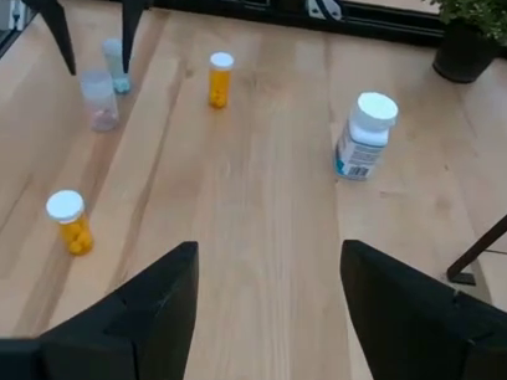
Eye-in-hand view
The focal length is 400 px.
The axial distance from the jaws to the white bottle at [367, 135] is 28.3 cm.
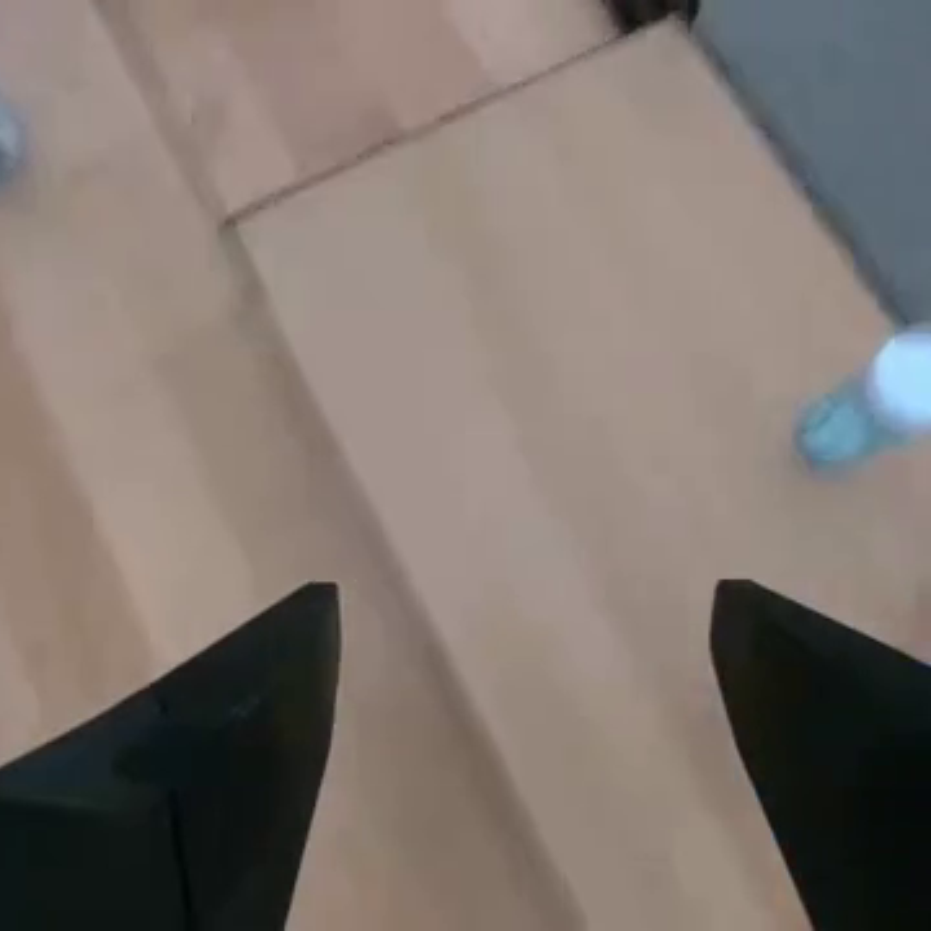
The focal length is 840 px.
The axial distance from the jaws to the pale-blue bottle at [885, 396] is 12.1 cm.
